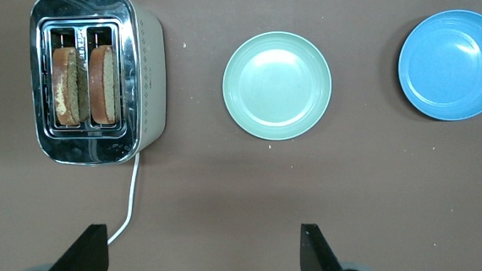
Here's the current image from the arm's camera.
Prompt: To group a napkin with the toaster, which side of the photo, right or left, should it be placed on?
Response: left

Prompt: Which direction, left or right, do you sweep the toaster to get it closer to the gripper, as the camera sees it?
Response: right

